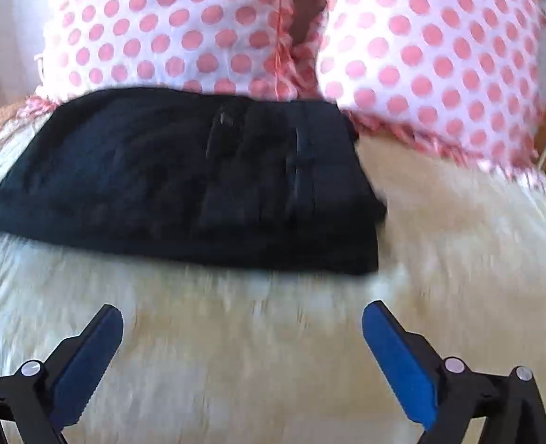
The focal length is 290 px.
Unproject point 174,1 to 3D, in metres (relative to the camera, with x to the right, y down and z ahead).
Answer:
(-0.124, -0.299, 0.290)

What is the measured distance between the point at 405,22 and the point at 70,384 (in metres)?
0.43

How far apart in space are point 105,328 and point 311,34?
45.1cm

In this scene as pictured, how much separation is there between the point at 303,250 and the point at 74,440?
17.2 cm

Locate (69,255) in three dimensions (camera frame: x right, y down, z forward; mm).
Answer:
(-146, 25, 170)

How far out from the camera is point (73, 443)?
0.283 ft

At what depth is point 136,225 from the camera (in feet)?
0.52

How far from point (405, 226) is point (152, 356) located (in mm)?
211

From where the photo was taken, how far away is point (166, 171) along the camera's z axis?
200 mm

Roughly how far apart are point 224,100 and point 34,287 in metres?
0.26

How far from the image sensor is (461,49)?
264 mm

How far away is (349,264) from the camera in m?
0.18

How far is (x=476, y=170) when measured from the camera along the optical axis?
33.7 cm

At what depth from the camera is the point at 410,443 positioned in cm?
10.7

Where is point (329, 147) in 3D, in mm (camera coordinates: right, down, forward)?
(46, -59, 222)

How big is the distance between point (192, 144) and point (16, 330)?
196 mm

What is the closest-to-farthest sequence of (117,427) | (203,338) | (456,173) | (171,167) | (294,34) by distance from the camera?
1. (117,427)
2. (203,338)
3. (171,167)
4. (456,173)
5. (294,34)

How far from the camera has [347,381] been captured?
0.448ft

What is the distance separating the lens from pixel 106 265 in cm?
17.0

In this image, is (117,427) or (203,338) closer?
(117,427)

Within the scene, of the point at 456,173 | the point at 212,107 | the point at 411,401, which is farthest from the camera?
the point at 456,173

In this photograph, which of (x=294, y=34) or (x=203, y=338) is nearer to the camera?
(x=203, y=338)

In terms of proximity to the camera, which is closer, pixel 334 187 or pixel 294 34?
pixel 334 187
